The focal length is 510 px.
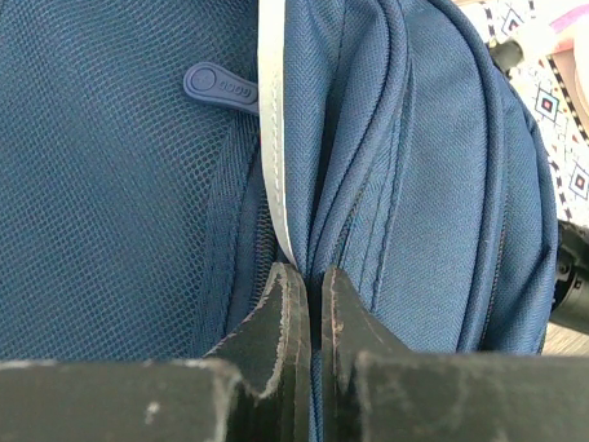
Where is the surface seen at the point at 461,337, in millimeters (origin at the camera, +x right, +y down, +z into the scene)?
(54, 38, 161)

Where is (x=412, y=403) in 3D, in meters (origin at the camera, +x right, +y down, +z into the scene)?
(0.008, 0.012, 0.032)

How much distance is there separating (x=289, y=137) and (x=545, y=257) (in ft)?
0.33

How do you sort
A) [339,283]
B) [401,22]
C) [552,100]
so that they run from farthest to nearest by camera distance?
1. [552,100]
2. [401,22]
3. [339,283]

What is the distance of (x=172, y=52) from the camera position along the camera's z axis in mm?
158

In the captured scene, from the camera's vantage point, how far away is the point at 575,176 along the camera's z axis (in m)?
0.54

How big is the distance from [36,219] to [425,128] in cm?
12.3

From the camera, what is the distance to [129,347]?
15.8 cm

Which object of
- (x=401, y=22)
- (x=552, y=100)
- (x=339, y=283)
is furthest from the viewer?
(x=552, y=100)

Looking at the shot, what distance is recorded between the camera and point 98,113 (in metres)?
0.16

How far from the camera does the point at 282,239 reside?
0.14 m

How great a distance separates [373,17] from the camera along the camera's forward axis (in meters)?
0.14

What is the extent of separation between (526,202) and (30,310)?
16.6cm

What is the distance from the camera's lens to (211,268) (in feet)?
0.50

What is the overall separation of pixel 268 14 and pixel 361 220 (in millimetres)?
63

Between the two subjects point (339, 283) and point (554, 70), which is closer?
point (339, 283)

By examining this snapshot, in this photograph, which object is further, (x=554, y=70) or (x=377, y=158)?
(x=554, y=70)

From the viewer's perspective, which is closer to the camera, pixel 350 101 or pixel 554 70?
pixel 350 101

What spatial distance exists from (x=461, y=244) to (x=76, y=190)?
0.12 meters

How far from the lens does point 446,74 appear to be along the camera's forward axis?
15.8 cm

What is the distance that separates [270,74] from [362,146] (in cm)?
3.2

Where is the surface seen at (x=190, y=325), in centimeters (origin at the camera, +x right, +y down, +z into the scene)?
(-3.1, 3.1, 15.6)

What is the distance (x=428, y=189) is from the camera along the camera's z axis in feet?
0.50
